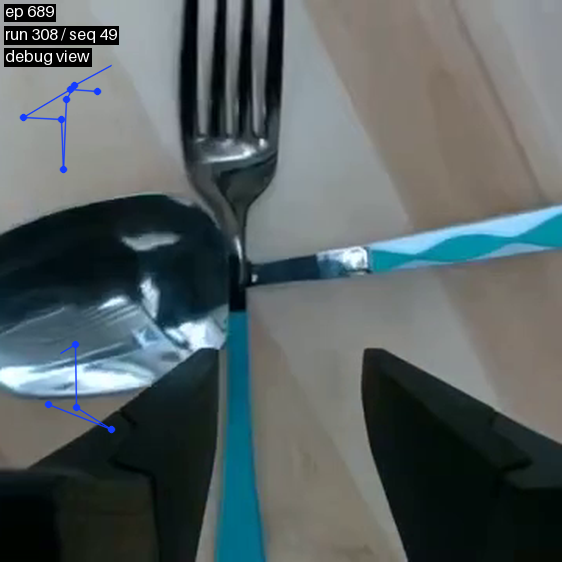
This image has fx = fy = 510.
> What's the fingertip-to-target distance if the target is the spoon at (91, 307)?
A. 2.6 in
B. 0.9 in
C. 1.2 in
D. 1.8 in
D
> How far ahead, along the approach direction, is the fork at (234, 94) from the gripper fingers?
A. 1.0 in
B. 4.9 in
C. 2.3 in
A
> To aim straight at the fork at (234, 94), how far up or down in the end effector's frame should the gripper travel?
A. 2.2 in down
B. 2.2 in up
B
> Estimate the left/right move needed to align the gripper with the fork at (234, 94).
0.5 in to the left.
